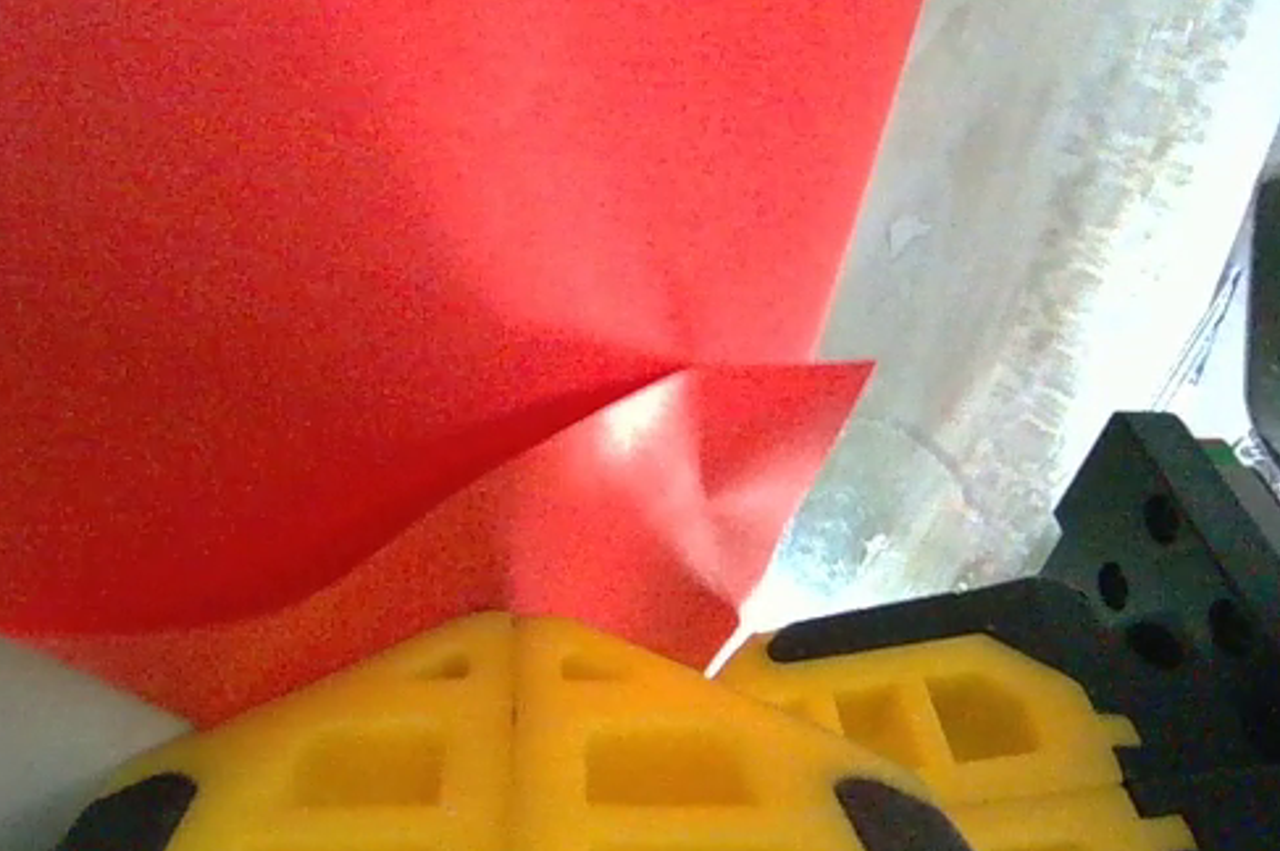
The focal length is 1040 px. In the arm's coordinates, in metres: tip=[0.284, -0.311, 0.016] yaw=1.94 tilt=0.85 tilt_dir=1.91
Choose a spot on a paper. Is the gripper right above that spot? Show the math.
Paper: pixel (469, 98)
Going straight down, the gripper lands at: (492, 653)
Error right in the picture ≈ -0.003 m
Error up in the picture ≈ 0.054 m
Picture right, in the arm's axes = (cos(yaw), sin(yaw)) = (cos(1.94), sin(1.94)) = (-0.361, 0.933)
Picture up, in the arm's axes = (-sin(yaw), cos(yaw)) = (-0.933, -0.361)
Move = error right × picture right + error up × picture up = -0.003 × (-0.361, 0.933) + 0.054 × (-0.933, -0.361) = (-0.049, -0.022) m
Target = tip + move = (0.284, -0.311) + (-0.049, -0.022) = (0.235, -0.333) m
Length of the move = √((-0.049)² + (-0.022)²) = 0.054 m
Lined up (within 0.02 m)? 0.054 ≥ 0.02, so no
